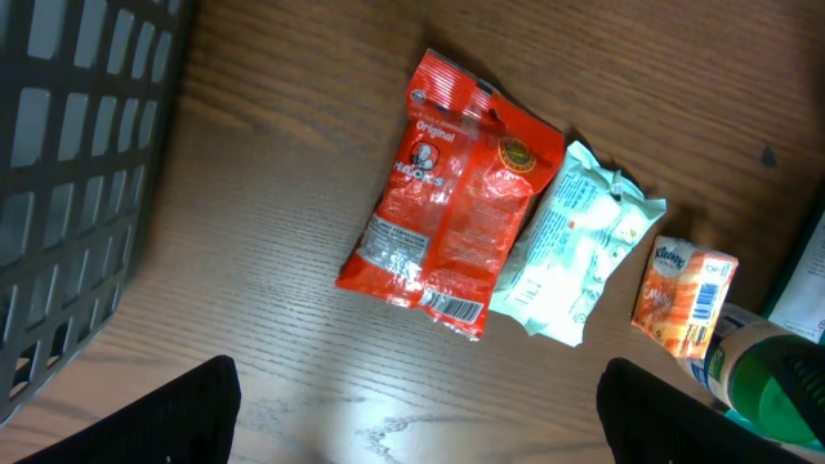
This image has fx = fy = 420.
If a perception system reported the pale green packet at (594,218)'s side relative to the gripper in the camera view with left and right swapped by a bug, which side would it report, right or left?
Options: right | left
left
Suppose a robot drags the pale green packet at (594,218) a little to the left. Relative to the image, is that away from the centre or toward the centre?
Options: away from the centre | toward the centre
toward the centre
